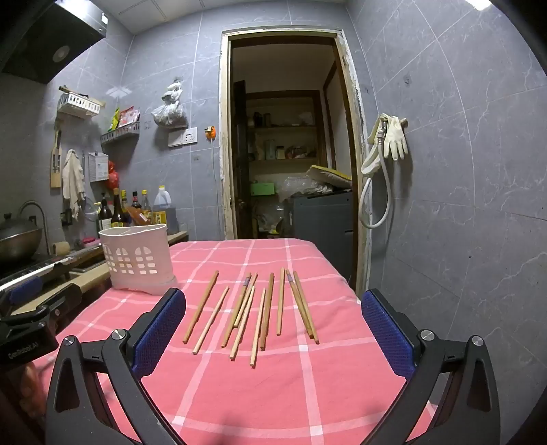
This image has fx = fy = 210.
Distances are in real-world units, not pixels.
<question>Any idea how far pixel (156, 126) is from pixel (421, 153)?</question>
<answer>roughly 133cm</answer>
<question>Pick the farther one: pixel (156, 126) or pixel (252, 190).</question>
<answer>pixel (252, 190)</answer>
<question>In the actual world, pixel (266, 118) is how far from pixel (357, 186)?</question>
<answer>roughly 158cm</answer>
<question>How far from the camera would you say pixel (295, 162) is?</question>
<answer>roughly 229cm</answer>
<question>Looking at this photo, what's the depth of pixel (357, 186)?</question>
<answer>roughly 109cm</answer>
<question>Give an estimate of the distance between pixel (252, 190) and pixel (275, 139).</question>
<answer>roughly 67cm</answer>
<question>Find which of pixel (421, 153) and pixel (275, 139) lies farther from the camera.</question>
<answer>pixel (275, 139)</answer>
